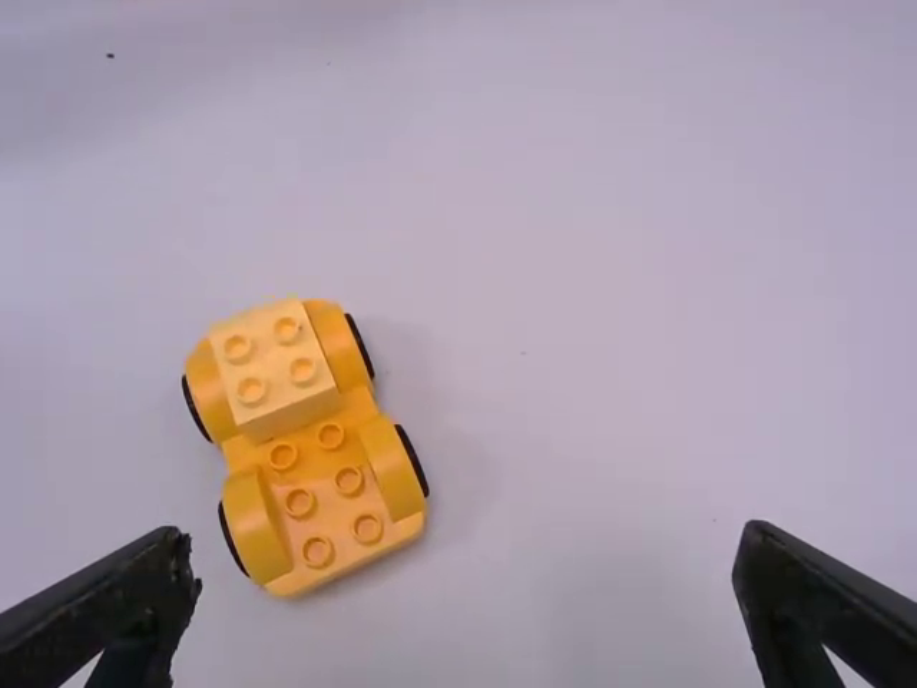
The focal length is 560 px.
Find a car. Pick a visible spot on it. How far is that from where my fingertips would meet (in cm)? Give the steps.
Where the fingertips would meet: at (464, 556), depth ≈ 9.5 cm
Car: at (328, 513), depth ≈ 17.1 cm
Forward = object depth - fingertip depth = 17.1 - 9.5 = 7.6 cm
Right of the fingertips ≈ -4.1 cm
Down from the fingertips ≈ 1.5 cm
Total distance = sqrt(forward^2 + right^2 + down^2) = sqrt(7.6^2 + (-4.1)^2 + 1.5^2) = 8.8 cm
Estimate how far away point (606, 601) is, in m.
0.181
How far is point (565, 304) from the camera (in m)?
0.234
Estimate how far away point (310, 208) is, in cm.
25.4
